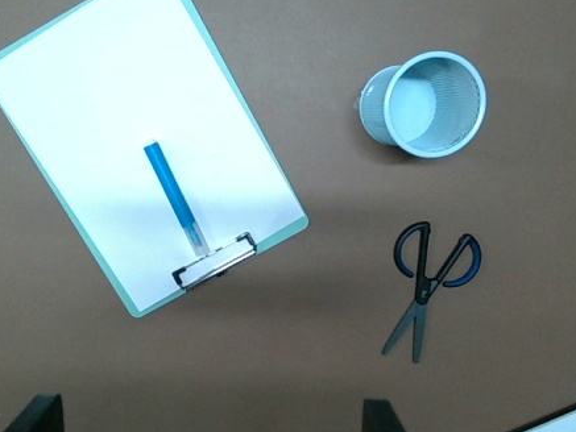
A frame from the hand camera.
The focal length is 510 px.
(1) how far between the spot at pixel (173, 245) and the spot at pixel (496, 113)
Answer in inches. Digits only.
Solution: 14.6
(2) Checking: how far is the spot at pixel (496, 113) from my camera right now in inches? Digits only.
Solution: 21.9
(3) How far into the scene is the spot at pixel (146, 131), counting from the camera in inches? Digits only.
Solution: 20.5
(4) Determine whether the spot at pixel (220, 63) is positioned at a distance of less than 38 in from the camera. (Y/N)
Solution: Y.
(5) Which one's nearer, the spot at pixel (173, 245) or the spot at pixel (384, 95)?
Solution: spot at pixel (384, 95)
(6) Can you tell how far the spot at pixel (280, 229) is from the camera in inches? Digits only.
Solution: 21.8
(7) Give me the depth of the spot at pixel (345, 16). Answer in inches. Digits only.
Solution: 20.6
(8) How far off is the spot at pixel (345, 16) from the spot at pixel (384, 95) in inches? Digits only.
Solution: 5.0
